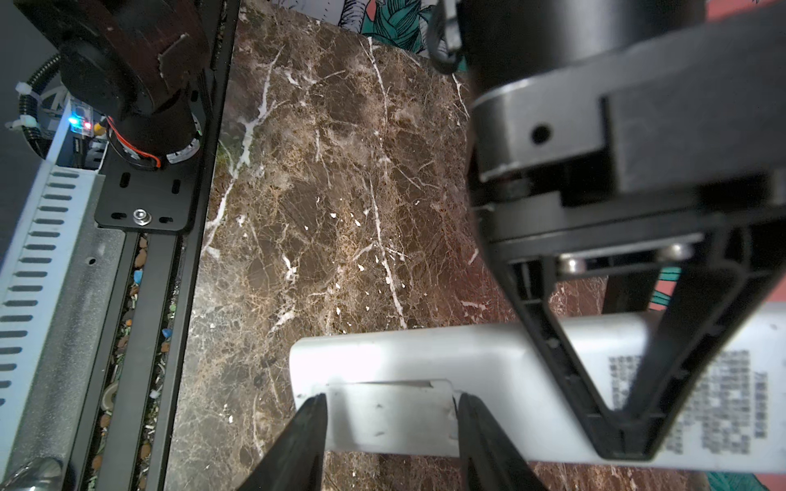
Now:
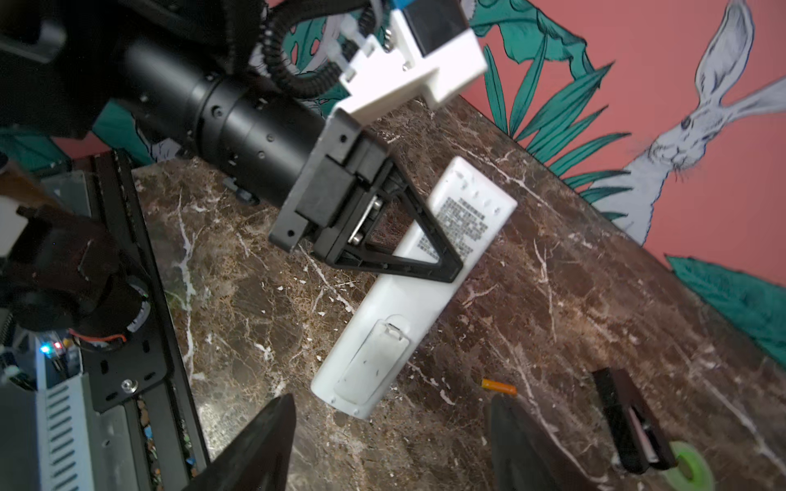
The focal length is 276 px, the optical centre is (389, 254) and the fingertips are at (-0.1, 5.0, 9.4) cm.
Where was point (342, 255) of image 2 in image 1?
[525, 265]
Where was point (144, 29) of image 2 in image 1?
out of view
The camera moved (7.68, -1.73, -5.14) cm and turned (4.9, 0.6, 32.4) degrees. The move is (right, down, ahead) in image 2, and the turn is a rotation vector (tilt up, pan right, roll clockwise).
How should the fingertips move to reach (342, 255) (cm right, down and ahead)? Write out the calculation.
In image 1: (525, 265)
Lens distortion: small
Corrected for the turn = (525, 265) rotated by (-4.9, -0.6, -32.4) degrees = (512, 214)
Shift in x = 512 - 342 = 170 px
Pixels from centre = 512 - 389 = 123 px
Depth = (focal length * move right - pixels from centre * move ahead) / shift = (276 * 7.68 - 123 * (-5.14)) / 170 = (2119.68 - (-632.22)) / 170 = 2751.9 / 170 = 16.2 cm
Right of the camera = (x - centre x) * depth / focal length = (342 - 389) * 16.2 / 276 = -2.8 cm
Down from the camera = (y - centre y) * depth / focal length = (255 - 254) * 16.2 / 276 = 0.1 cm
From the fingertips = (right, down, depth) - fingertips = (-2.8, 0.1, 16.2) - (-0.1, 5.0, 9.4) = (-2.7, -4.9, 6.8) cm
Would closing now pinch that exact spot? no
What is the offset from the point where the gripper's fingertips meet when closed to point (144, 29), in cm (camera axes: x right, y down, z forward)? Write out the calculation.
In image 1: out of view, so can't triangulate
Depth: about 12.7 cm
Right of the camera: about -11.3 cm
Down from the camera: about -9.7 cm
From the fingertips = (right, down, depth) - fingertips = (-11.3, -9.7, 12.7) - (-0.1, 5.0, 9.4) = (-11.2, -14.7, 3.3) cm
Would closing now pinch that exact spot? no
